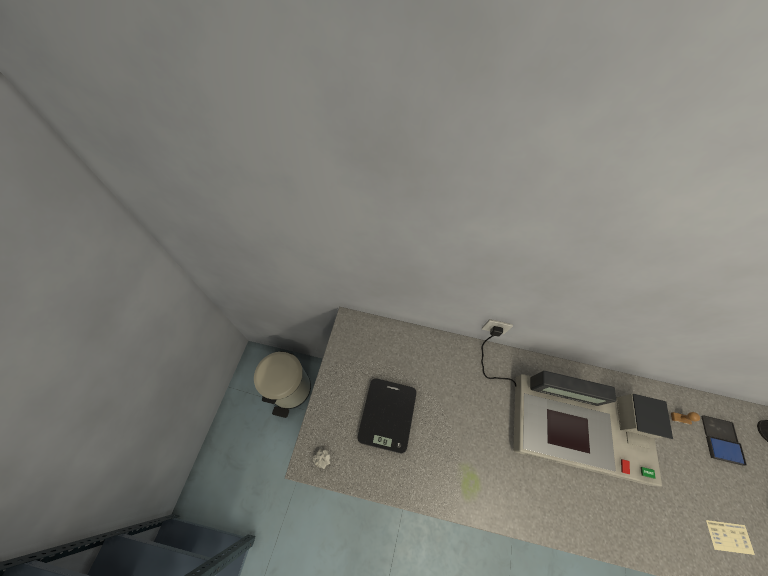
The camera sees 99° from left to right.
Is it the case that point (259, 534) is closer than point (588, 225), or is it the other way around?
point (588, 225)

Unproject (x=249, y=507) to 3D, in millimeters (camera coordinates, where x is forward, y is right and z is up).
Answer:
(1740, -716, -1168)

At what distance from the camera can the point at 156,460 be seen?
147.9 cm

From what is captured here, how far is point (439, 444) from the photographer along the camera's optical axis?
1111 mm

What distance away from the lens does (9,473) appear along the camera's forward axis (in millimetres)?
867

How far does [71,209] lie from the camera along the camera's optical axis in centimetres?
87.1

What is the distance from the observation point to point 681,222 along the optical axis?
0.624m

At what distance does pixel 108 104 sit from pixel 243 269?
63.4 centimetres

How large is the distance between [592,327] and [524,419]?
0.376 metres

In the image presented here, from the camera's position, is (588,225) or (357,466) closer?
(588,225)

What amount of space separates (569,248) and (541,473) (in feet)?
2.597

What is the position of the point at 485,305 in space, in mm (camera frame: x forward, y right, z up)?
(1064, 330, -57)

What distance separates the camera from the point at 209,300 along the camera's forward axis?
1608 mm

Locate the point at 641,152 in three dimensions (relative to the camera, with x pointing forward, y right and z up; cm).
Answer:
(52.6, 41.4, 21.8)

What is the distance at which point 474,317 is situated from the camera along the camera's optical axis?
1.155m

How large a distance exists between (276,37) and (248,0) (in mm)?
52

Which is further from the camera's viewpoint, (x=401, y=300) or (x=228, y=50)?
(x=401, y=300)

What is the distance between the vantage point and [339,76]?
0.527 metres

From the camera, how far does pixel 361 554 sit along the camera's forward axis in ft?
5.505

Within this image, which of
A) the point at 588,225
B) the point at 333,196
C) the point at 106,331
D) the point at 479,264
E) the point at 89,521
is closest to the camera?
the point at 588,225

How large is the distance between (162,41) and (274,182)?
0.995ft

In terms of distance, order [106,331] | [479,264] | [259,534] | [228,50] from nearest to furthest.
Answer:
[228,50]
[479,264]
[106,331]
[259,534]

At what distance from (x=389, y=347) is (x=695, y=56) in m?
1.063
